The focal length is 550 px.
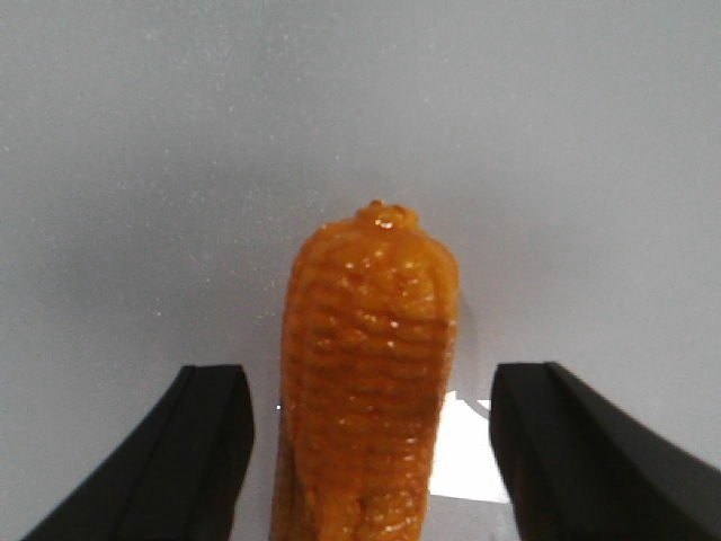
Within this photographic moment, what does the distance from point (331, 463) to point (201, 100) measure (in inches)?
4.17

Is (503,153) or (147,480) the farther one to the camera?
(503,153)

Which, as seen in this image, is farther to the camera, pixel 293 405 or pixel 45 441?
pixel 45 441

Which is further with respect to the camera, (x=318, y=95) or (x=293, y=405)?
(x=318, y=95)

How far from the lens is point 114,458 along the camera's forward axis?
0.277 ft

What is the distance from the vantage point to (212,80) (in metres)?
0.16

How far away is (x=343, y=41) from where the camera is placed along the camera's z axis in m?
0.16

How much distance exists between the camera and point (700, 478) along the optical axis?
0.07m

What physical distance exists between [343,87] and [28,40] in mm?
91

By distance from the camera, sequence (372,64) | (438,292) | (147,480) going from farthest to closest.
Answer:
(372,64) → (438,292) → (147,480)

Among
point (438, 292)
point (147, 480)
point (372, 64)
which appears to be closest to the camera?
point (147, 480)

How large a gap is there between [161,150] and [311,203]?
0.05m

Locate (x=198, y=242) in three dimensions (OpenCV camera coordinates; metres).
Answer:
(-0.046, -0.004, 0.163)

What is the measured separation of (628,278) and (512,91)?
2.49 inches

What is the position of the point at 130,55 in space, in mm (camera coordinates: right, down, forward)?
(-65, -58, 160)

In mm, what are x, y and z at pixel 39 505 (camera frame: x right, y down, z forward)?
(-96, 75, 169)

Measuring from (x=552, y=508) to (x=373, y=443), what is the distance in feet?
0.16

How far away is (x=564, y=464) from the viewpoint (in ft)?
0.28

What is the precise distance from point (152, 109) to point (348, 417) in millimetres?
104

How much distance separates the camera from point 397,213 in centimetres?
13.0

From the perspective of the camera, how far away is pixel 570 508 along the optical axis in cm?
7.7

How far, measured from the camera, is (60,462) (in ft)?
0.55

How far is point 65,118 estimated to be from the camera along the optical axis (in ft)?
0.53
